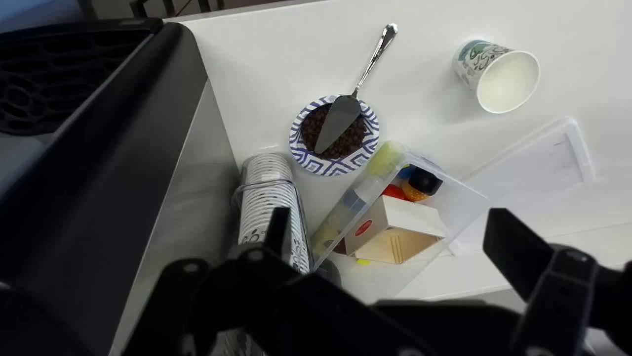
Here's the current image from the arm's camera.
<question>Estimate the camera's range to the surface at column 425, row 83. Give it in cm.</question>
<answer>It's about 59.5 cm away.</answer>
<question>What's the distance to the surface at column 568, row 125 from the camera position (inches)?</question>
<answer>Depth: 26.4 in.</answer>
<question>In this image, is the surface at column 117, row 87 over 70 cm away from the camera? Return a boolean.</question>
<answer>False</answer>
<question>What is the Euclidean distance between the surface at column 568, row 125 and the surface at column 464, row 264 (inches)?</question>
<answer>Roughly 15.3 in.</answer>
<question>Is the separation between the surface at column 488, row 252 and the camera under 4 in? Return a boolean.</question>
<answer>False</answer>
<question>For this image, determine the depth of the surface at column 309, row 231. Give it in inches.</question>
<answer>Its depth is about 30.4 in.</answer>
